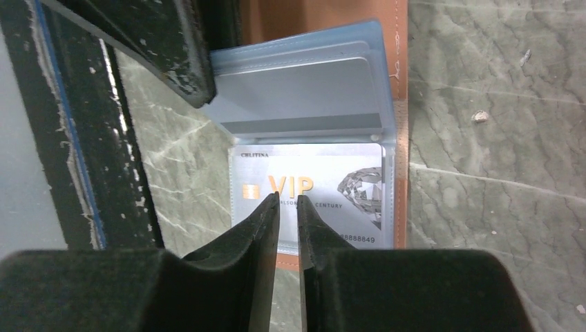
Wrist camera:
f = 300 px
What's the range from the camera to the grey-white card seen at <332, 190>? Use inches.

about 6.2 inches

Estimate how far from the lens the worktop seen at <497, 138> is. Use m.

about 0.137 metres

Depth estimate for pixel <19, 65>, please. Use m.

about 0.262 metres

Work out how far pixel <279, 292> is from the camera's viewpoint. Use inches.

about 7.8 inches

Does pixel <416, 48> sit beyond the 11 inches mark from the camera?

no

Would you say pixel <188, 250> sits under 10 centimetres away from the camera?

no

